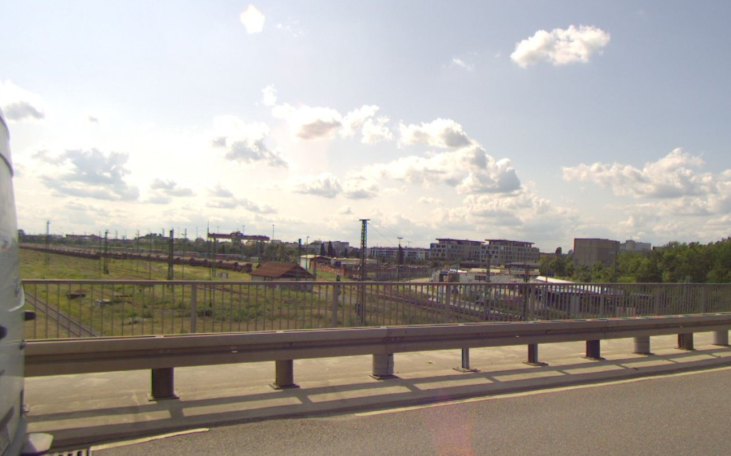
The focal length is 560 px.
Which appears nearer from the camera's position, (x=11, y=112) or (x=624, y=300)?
(x=11, y=112)

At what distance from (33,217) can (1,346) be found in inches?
22.5

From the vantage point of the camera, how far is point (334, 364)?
25.1 feet

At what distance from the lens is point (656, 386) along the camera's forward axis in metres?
7.16

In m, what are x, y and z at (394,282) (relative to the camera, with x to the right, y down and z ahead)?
(0.56, 0.99, 10.35)

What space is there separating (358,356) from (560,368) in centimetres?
300

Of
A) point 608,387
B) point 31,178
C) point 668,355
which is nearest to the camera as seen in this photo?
point 31,178

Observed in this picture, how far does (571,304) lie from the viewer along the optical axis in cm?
1258

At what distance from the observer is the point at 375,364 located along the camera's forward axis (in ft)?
22.9

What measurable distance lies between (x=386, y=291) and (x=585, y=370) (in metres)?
3.75

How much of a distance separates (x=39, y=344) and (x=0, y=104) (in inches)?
42.1

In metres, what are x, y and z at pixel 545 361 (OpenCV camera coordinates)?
(2.77, 1.97, 8.28)

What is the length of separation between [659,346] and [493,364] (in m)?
4.24

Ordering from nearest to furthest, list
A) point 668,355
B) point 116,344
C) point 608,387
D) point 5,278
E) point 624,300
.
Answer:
point 5,278, point 116,344, point 608,387, point 668,355, point 624,300

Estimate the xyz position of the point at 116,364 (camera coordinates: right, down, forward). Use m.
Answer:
(-2.39, 1.28, 5.45)

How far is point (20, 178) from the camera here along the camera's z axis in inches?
105

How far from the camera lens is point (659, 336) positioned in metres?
11.1

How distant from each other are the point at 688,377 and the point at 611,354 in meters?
1.31

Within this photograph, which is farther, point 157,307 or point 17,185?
point 157,307

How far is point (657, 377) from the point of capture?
7789mm

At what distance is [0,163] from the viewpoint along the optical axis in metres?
2.63

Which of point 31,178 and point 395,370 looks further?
point 395,370

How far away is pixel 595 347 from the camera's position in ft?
30.8
